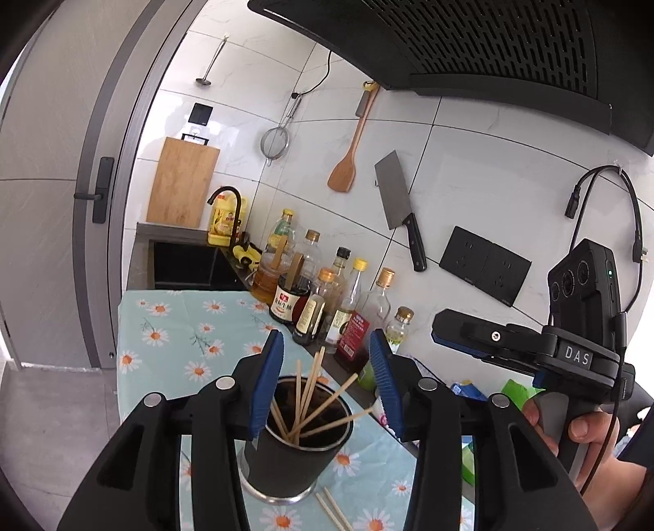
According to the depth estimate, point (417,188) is 51.6 cm from the camera.
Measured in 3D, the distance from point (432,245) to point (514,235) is 17.5 cm.
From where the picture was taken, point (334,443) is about 20.3 cm away.
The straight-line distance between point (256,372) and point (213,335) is 50.5 cm.
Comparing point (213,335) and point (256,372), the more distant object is point (213,335).
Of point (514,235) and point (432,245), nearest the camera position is point (514,235).
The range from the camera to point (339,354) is 59.0 cm.
